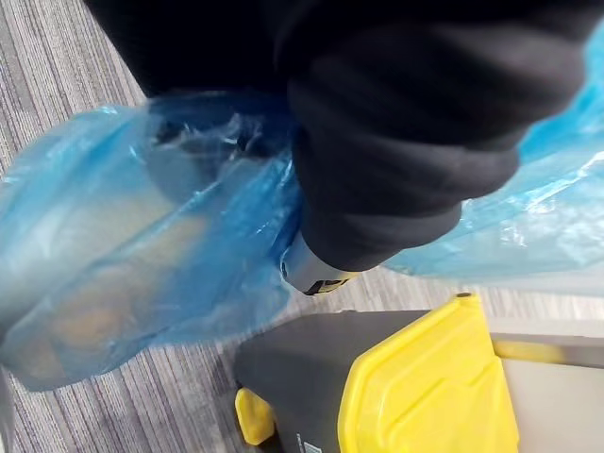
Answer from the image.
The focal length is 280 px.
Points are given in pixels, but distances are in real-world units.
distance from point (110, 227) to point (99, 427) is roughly 68.7 cm
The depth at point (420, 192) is 6.3 cm.
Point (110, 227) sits 10.6 cm from the camera.
